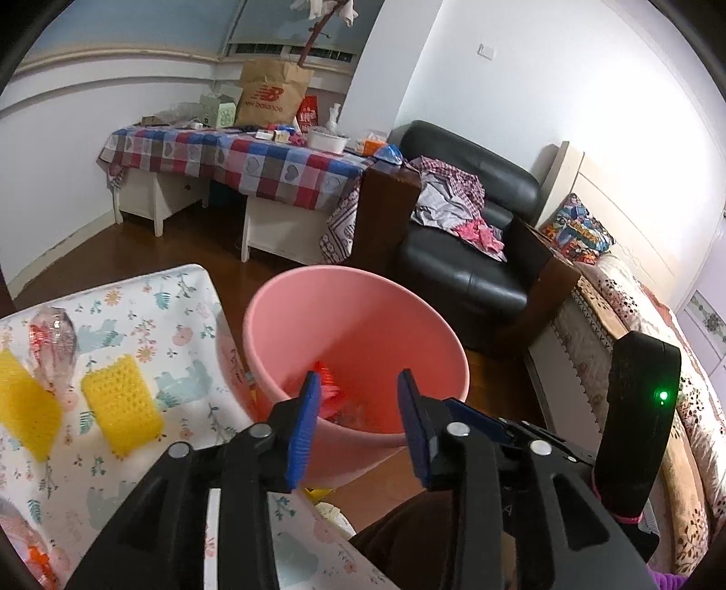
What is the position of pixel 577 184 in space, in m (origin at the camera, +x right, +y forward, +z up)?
(1.230, 1.118, 0.703)

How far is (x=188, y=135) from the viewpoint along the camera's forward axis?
0.791 meters

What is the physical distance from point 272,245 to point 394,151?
651 mm

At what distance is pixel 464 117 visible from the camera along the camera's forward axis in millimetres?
1194

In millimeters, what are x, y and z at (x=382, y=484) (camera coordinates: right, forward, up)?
(55, 617, -457)

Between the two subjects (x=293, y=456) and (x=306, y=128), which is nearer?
(x=293, y=456)

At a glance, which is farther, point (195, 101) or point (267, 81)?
point (195, 101)

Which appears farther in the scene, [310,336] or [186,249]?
[186,249]

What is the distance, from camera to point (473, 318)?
3.327 feet

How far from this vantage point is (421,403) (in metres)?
0.096

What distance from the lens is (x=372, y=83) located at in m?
1.089

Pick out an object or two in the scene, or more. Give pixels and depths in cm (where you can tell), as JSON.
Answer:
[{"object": "bed", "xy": [697, 412]}, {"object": "black armchair", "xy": [472, 246], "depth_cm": 104.0}, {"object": "floral-cloth table", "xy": [159, 313], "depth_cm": 23.8}, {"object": "checked-cloth table", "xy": [253, 159], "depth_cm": 83.1}, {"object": "clear wrapper", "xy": [50, 336]}, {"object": "red wrapper", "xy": [329, 385], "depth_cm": 41.8}]

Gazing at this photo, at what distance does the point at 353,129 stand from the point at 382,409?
4.522 ft

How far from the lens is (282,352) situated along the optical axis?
1.126 feet

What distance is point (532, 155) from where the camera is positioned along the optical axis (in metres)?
1.218

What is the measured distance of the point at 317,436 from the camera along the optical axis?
183 millimetres

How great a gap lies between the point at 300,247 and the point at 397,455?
834 millimetres

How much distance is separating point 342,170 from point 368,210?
16.3 centimetres
